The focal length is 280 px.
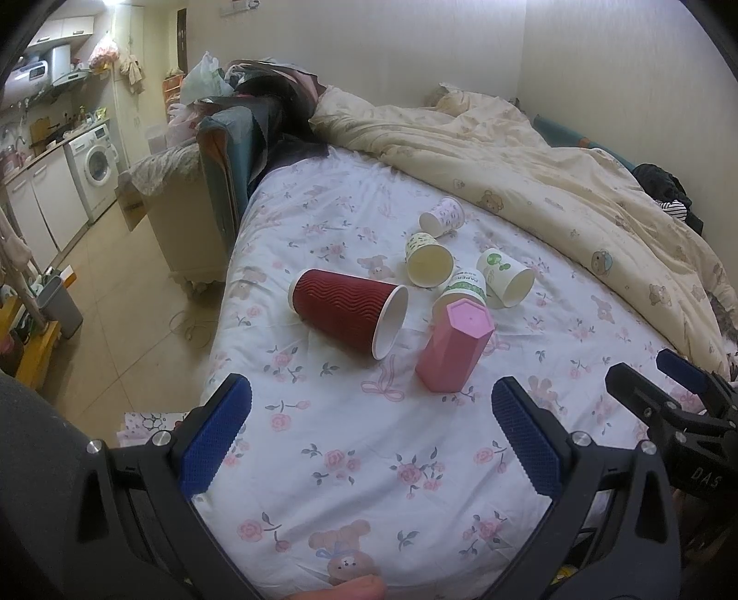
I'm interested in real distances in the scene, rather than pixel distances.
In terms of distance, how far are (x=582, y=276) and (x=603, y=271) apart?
51mm

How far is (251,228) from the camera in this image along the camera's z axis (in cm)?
47.2

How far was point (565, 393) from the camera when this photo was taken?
11.46 inches

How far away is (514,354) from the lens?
34.0 centimetres

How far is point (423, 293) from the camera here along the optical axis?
1.347ft

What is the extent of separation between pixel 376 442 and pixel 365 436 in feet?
0.041

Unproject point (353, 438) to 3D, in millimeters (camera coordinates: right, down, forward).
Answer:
(-16, 135, 245)

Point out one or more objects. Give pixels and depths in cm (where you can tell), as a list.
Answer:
- red ribbed paper cup (348, 312): 29.2 cm
- pink faceted cup (453, 350): 26.1 cm
- washing machine (94, 169)
- piled sofa (231, 152): 45.2 cm

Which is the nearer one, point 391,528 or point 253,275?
point 391,528

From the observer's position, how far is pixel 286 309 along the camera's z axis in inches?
13.86

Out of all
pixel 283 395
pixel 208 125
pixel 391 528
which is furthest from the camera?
pixel 208 125

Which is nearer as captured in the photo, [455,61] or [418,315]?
[418,315]

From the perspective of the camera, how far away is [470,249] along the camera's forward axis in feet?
1.673

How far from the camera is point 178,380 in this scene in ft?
2.441

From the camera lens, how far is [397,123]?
0.830 meters

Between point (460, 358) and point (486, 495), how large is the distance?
14.2 cm

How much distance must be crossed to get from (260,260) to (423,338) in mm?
263

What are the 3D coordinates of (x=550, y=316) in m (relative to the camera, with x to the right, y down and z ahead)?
(0.293, 0.034, 0.396)
